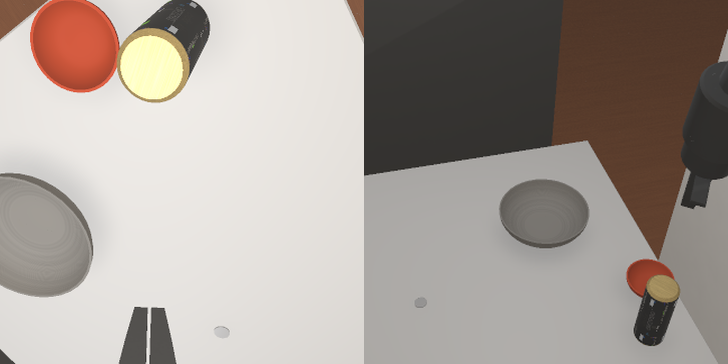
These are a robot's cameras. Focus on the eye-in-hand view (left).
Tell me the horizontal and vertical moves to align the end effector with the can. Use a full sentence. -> You point straight at the can after moving 0.5 centimeters to the right and 3.0 centimeters up.
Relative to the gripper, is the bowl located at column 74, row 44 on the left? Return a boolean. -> true
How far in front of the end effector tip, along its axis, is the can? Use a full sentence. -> The remaining forward travel before the fingers are even with the can is 22.6 centimeters.
